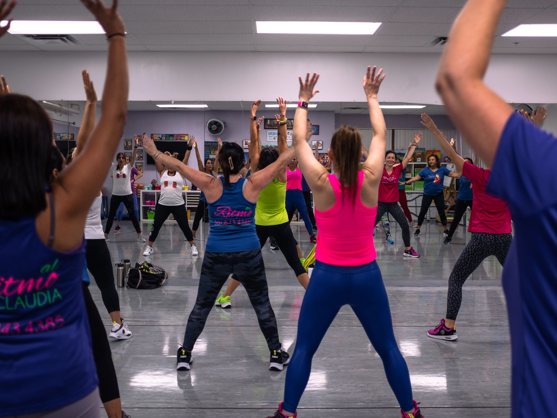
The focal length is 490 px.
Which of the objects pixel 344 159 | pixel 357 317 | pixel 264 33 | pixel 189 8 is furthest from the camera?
pixel 264 33

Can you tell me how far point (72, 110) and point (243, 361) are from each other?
4.70 meters

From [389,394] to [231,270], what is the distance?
4.53ft

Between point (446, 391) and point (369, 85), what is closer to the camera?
point (369, 85)

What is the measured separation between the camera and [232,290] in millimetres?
5150

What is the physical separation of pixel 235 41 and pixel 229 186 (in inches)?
140

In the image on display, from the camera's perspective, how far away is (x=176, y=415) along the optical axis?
3.01 meters

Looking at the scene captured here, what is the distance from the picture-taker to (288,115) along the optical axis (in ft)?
24.9

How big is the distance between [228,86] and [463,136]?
255 inches

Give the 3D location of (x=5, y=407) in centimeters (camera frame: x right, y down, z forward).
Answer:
(-69, 50, 124)

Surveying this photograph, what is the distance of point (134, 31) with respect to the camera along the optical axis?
6006 mm

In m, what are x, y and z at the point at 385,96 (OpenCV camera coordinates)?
(1.55, -1.63, 7.05)

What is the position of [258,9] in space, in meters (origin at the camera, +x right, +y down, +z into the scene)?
(-0.22, -2.14, 5.21)

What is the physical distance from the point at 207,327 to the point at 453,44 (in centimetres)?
414

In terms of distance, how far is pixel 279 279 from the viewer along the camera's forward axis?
6539 millimetres

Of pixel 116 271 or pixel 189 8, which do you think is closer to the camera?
pixel 189 8

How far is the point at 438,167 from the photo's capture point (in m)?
7.82

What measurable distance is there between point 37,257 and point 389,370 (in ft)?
6.63

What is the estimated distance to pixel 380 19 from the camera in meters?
5.55

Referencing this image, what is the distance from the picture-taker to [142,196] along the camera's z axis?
8.91 m

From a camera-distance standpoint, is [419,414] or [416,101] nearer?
[419,414]

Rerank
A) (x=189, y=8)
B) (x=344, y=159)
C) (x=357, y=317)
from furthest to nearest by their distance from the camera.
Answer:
(x=189, y=8), (x=357, y=317), (x=344, y=159)

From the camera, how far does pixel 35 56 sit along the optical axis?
22.7 ft
